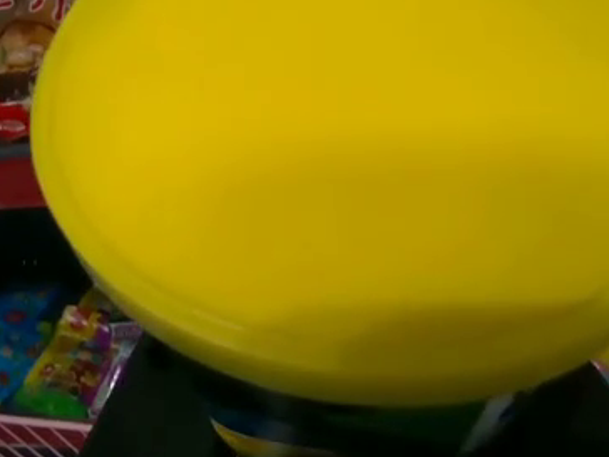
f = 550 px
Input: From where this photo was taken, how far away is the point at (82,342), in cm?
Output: 80.3 centimeters.
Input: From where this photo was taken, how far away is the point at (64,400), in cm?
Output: 74.2 centimeters.
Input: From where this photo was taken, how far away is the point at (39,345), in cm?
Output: 81.8 centimeters.
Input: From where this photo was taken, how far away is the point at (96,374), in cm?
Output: 76.4 centimeters.
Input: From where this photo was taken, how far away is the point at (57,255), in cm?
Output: 90.3 centimeters.
